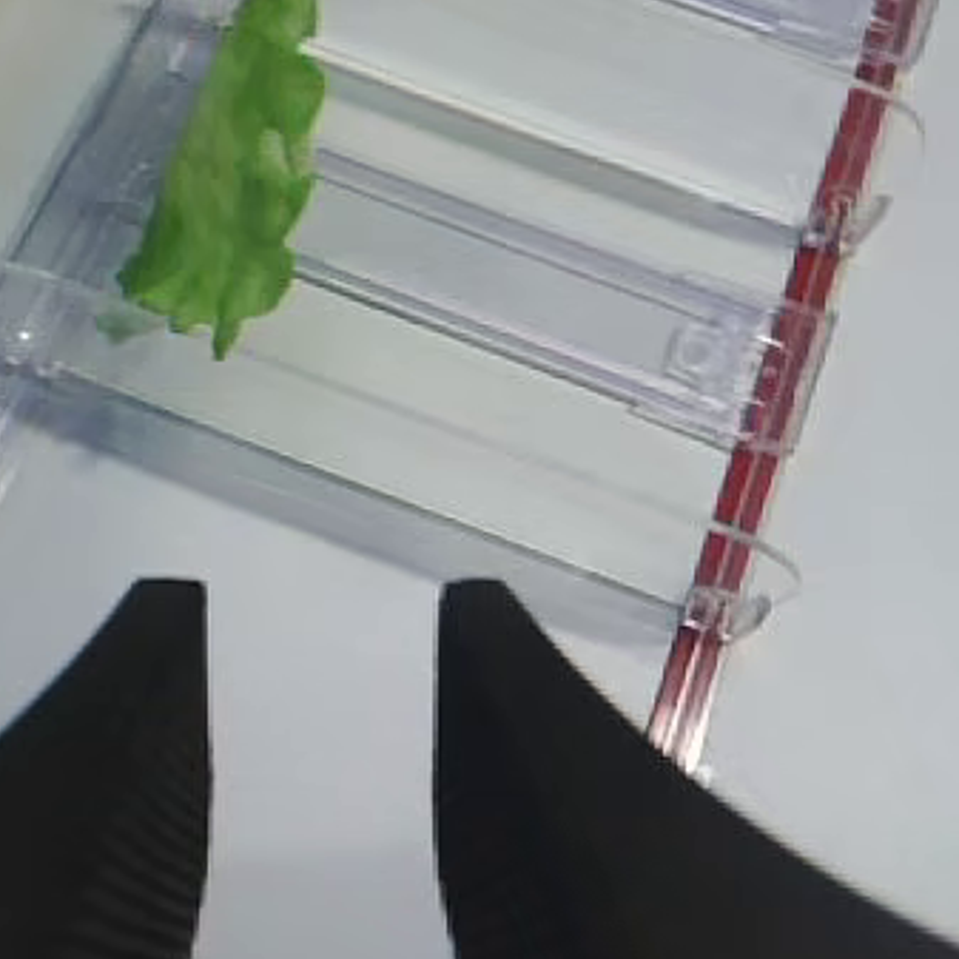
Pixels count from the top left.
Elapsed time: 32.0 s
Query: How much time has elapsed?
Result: 32.0 s
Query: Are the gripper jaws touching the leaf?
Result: No, they aren't
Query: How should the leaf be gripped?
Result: Gently, to avoid tearing it
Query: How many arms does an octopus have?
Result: An octopus has eight arms.
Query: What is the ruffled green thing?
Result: It looks like a piece of leafy green, such as lettuce.
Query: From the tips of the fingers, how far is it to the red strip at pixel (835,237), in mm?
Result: around 266 millimeters
